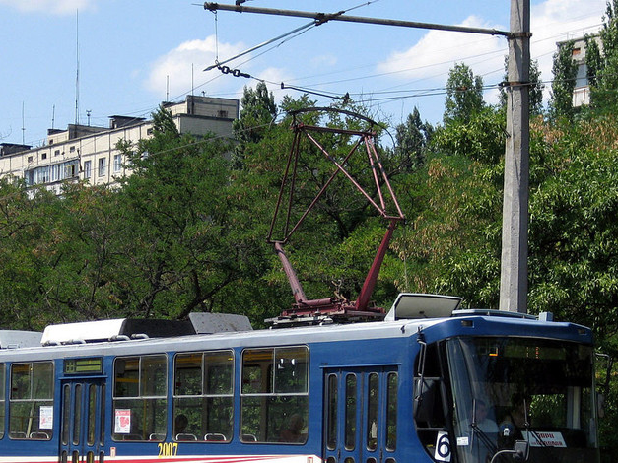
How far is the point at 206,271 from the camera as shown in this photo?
38.3 meters

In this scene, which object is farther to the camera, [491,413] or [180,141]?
[180,141]

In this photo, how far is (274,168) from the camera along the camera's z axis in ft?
135

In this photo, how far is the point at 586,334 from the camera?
1221cm

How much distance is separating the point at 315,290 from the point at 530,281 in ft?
66.1

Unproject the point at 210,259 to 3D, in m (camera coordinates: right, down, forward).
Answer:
(-3.29, 0.94, 37.09)

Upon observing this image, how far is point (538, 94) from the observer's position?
220ft

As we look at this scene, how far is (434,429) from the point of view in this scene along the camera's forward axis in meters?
11.2

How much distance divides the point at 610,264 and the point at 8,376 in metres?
9.77

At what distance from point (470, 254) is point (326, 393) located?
694 cm

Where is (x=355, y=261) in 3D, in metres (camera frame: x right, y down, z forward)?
(1.55, 1.01, 37.33)

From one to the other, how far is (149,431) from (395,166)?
93.5 ft

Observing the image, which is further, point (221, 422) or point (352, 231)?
point (352, 231)

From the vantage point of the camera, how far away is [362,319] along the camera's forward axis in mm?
13712

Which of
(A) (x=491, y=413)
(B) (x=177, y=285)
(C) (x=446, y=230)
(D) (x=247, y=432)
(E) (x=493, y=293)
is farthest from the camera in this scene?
(B) (x=177, y=285)

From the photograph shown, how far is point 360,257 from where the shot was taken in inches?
1458

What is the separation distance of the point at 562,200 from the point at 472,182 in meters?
7.95

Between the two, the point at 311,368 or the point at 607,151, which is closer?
the point at 311,368

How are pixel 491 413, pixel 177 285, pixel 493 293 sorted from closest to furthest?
pixel 491 413
pixel 493 293
pixel 177 285

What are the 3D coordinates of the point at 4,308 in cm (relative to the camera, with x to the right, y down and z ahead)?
(-985, 250, 3570)

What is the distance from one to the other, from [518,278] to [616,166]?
4517 mm

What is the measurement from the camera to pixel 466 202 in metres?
20.1

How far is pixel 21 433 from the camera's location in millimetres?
17101
